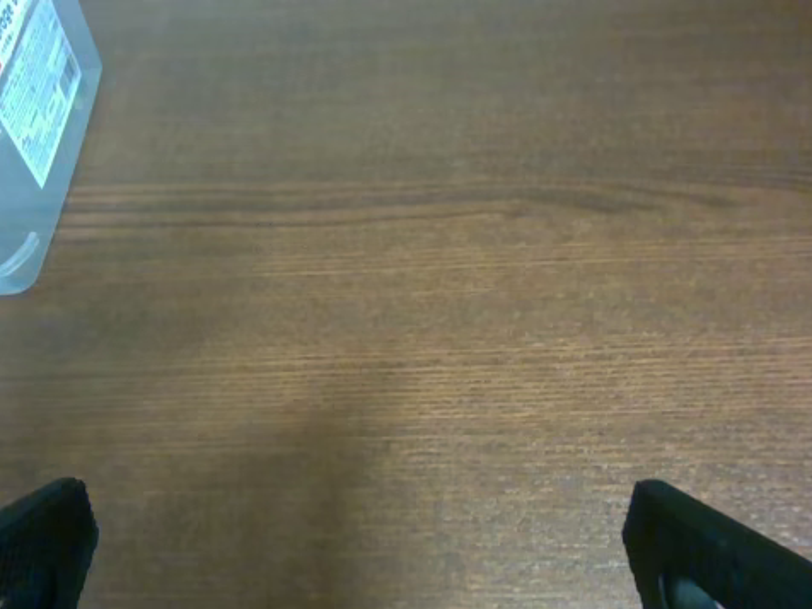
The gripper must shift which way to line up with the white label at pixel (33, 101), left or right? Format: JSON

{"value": "left"}

